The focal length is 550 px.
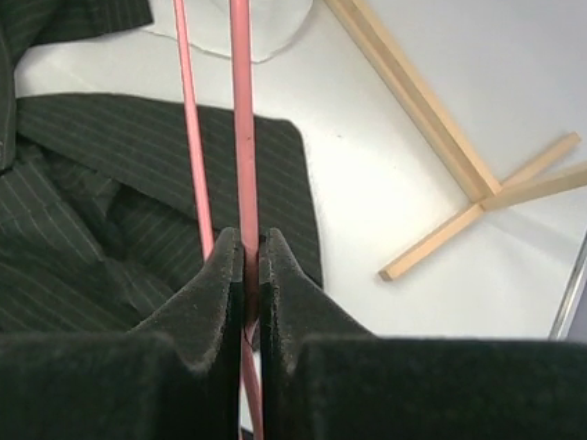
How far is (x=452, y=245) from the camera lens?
589 mm

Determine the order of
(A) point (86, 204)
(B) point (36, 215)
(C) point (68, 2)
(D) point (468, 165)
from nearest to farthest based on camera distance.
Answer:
1. (B) point (36, 215)
2. (A) point (86, 204)
3. (C) point (68, 2)
4. (D) point (468, 165)

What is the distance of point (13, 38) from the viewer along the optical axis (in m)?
0.497

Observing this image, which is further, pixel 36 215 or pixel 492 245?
pixel 492 245

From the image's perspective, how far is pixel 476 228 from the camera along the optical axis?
598mm

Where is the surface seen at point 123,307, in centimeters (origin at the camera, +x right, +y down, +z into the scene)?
(-14.0, 7.2, 44.4)

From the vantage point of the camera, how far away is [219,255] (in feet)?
0.398

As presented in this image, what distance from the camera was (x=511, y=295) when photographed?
59.7 cm

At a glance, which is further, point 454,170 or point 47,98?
point 454,170

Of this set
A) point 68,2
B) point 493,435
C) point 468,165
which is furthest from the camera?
point 468,165

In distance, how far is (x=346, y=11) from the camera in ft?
1.896

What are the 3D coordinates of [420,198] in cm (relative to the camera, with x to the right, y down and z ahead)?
(13.4, -2.4, 58.9)

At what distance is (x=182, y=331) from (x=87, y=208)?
41.2cm

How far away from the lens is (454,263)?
587mm

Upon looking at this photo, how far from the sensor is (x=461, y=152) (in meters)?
0.559

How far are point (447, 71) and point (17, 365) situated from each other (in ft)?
2.104

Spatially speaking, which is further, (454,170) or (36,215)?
(454,170)

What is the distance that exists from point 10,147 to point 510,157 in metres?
0.513

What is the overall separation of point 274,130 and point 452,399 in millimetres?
509

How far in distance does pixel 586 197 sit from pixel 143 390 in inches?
27.29

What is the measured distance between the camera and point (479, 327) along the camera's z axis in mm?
583

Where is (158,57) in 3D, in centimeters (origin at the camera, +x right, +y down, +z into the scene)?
(-14.0, -16.9, 54.7)

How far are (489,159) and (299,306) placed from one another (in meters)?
0.569
